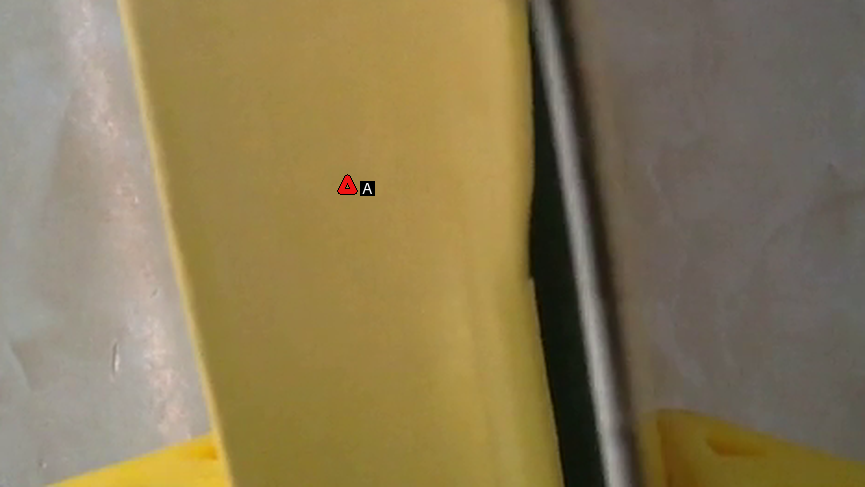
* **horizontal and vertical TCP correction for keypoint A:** 1.0 centimetres left, 4.9 centimetres up
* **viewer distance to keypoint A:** 5.1 centimetres
